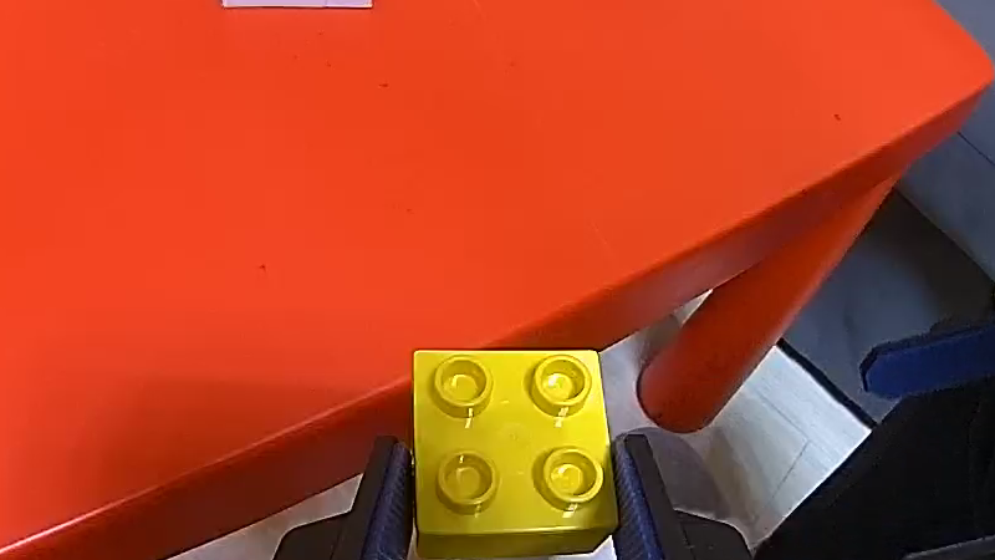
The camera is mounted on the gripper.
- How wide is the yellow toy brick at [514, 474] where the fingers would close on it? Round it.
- Approximately 3 centimeters
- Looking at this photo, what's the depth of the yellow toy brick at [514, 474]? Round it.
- Approximately 12 centimeters
